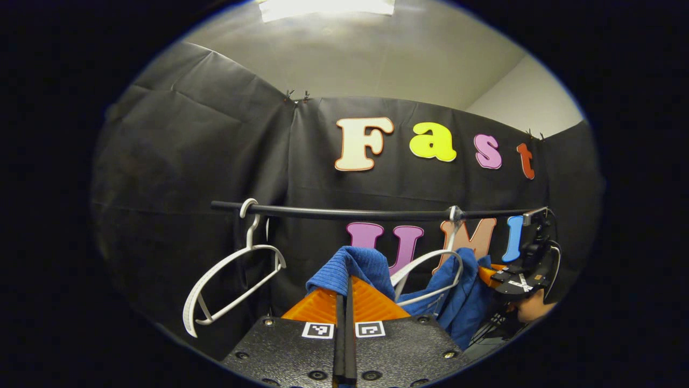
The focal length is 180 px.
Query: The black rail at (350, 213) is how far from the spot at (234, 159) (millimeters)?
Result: 517 millimeters
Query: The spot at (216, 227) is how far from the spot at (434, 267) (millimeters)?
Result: 837 millimeters
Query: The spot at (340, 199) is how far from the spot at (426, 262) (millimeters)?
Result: 479 millimeters
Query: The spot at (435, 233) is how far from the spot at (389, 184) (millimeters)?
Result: 307 millimeters
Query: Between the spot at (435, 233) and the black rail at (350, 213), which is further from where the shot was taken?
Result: The spot at (435, 233)
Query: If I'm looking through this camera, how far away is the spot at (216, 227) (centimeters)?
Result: 41.3 centimeters
